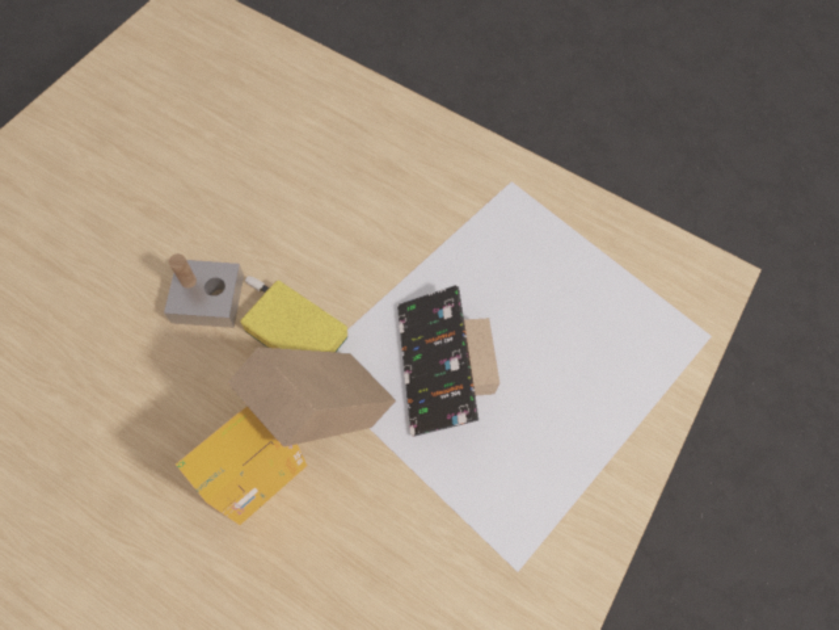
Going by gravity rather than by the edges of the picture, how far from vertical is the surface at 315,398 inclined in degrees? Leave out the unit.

29

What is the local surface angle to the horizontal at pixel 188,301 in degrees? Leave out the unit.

0

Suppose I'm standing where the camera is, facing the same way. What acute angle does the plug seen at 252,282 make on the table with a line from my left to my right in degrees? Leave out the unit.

31

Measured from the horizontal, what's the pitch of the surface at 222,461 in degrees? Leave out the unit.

0

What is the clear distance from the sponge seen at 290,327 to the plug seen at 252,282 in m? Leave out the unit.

0.007

